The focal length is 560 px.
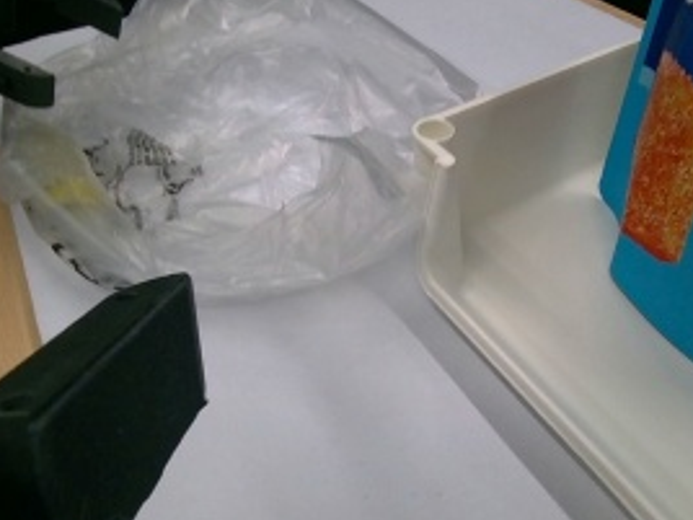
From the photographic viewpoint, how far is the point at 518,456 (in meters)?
0.225

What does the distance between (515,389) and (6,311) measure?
0.878 ft

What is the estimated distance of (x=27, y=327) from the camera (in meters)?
0.307

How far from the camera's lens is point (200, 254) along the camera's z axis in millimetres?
271

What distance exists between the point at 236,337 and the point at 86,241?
8.9 cm

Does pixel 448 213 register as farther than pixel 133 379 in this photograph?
Yes

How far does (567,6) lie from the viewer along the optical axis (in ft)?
1.683

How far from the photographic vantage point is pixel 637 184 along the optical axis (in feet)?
0.819

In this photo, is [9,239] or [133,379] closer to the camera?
[133,379]

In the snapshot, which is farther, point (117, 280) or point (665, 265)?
point (117, 280)

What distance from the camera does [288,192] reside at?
33.6 centimetres

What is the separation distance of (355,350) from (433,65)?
0.175 metres

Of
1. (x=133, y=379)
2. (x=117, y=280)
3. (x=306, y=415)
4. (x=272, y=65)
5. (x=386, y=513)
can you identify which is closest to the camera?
(x=133, y=379)

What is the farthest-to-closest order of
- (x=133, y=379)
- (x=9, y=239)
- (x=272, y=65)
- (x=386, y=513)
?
(x=272, y=65)
(x=9, y=239)
(x=386, y=513)
(x=133, y=379)

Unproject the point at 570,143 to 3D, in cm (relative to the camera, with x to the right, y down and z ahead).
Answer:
(13.1, -6.8, 31.6)

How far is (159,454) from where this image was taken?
0.081 meters

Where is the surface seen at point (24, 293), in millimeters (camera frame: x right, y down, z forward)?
(-172, 18, 324)

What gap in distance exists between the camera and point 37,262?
0.333m

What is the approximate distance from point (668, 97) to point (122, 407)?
0.242 metres

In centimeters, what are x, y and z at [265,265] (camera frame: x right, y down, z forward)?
(-3.6, 0.2, 26.1)

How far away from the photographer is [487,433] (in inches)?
9.20

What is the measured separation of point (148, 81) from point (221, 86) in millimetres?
48

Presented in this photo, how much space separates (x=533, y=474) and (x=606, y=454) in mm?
32
